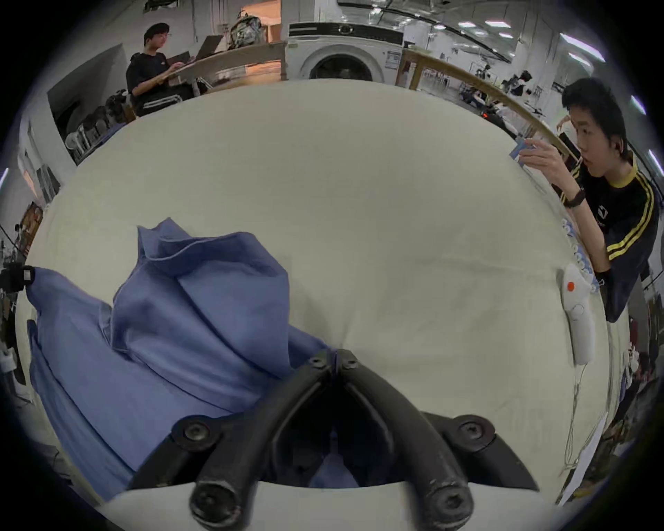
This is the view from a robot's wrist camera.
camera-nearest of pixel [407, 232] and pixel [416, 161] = pixel [407, 232]
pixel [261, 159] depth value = 201 millimeters
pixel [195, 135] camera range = 236 millimeters
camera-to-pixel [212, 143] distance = 217 millimeters
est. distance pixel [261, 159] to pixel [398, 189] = 161 millimeters
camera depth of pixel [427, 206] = 190 millimeters
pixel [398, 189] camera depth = 196 millimeters
